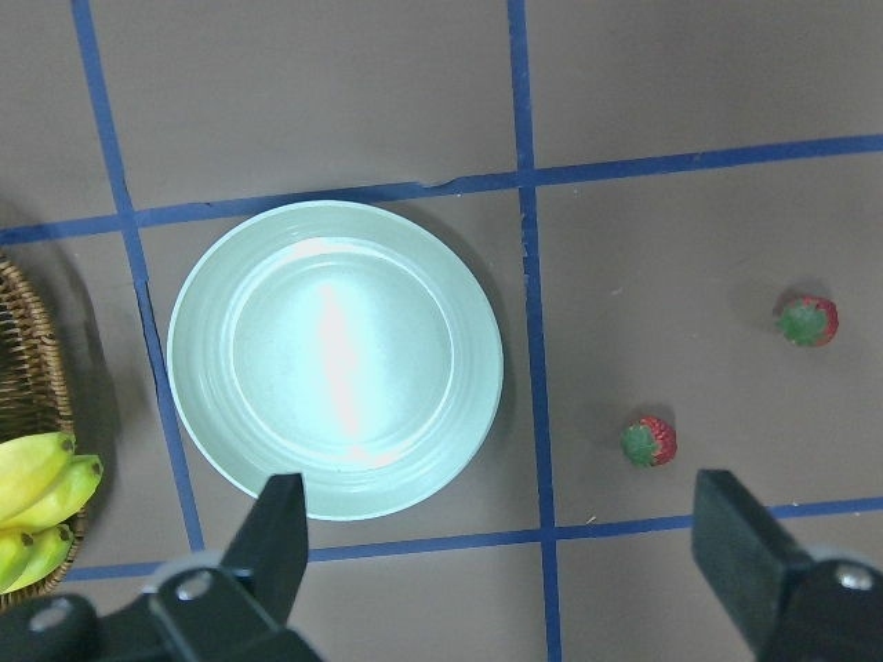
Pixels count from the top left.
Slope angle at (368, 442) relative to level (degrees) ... 5
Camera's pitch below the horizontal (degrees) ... 75
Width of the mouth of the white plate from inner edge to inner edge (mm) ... 188
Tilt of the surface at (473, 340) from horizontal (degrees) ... 24
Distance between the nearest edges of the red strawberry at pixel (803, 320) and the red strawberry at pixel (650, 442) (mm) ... 87
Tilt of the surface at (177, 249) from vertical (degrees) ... 90
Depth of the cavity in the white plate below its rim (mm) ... 18
